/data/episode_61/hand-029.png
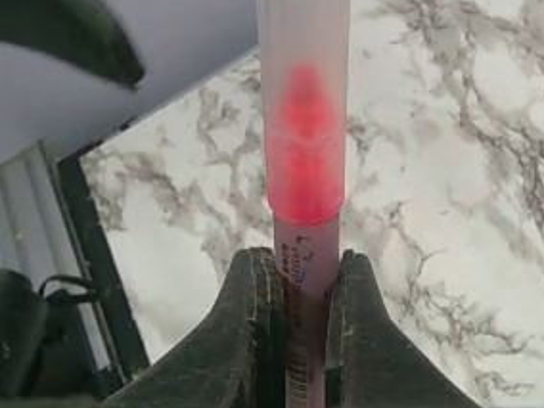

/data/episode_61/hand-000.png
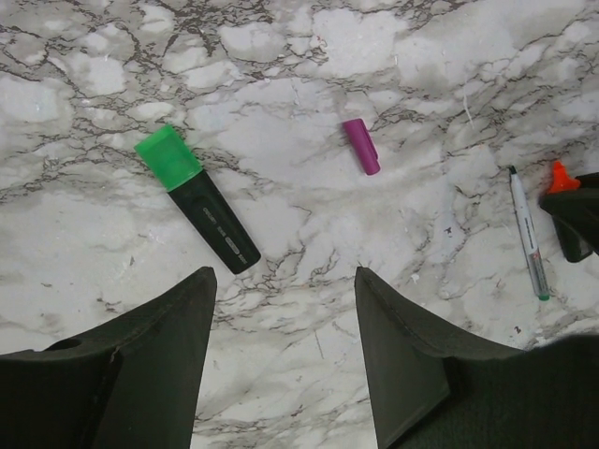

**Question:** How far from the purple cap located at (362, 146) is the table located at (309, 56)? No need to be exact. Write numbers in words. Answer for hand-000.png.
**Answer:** seven centimetres

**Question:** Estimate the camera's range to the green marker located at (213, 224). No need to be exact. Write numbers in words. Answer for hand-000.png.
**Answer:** twenty-four centimetres

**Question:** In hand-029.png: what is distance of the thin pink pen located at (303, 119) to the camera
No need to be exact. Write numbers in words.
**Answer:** eleven centimetres

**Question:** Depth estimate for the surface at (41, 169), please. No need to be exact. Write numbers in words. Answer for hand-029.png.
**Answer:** seventy-four centimetres

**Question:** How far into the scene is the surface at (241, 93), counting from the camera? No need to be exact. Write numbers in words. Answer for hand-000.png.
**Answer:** twenty-three centimetres

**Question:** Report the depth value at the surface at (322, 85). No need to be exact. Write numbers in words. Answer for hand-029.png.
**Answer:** ten centimetres

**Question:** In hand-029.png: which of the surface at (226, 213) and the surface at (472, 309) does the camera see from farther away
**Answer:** the surface at (226, 213)

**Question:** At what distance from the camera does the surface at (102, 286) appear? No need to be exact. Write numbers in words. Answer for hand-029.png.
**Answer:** sixty-three centimetres

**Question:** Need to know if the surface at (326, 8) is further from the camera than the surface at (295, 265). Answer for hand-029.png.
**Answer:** no

